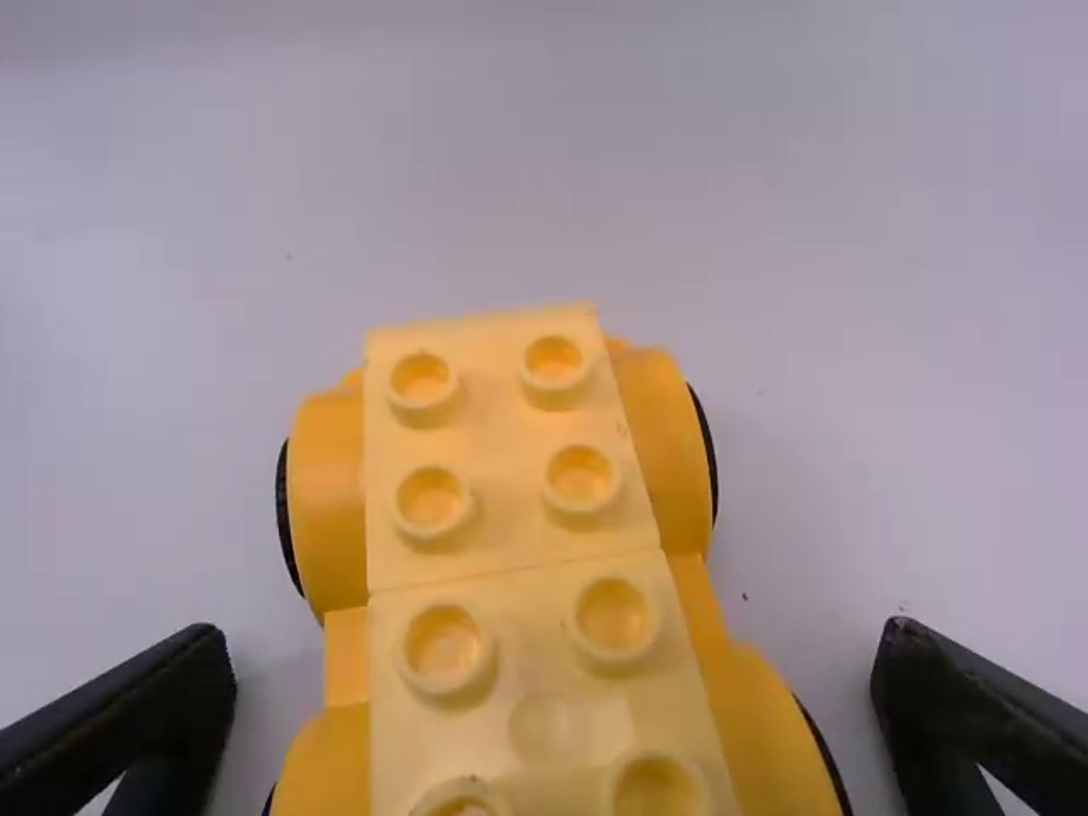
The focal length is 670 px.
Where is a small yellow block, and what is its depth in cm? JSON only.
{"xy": [538, 692], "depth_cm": 6.3}
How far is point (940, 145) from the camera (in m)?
0.181
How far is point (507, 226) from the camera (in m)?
0.164
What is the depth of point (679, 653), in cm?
6.5
